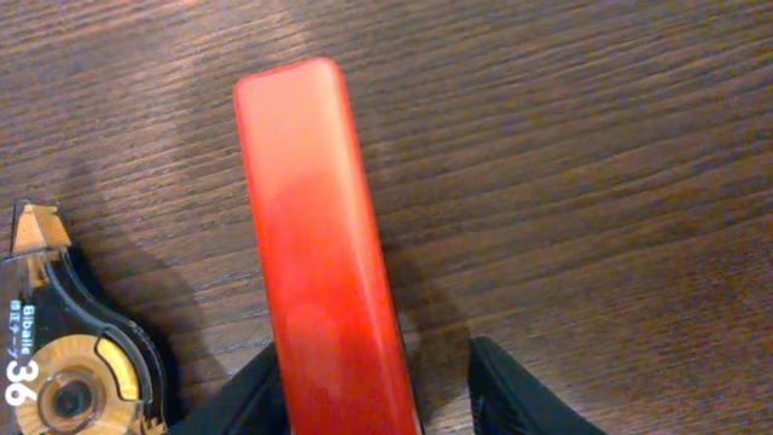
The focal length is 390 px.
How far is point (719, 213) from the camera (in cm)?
10.2
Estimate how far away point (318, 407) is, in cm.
6.6
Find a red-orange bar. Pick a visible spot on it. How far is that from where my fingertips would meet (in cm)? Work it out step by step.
Where the fingertips would meet: at (382, 357), depth ≈ 9.5 cm
Red-orange bar: at (339, 344), depth ≈ 6.7 cm
Ahead = object depth − fingertip depth = 6.7 − 9.5 = -2.8 cm
Right of the fingertips ≈ -0.7 cm
Down from the fingertips ≈ -1.2 cm
Total distance = √(ahead² + right² + down²) = √((-2.8)² + (-0.7)² + (-1.2)²) = 3.1 cm
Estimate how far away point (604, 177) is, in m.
0.104
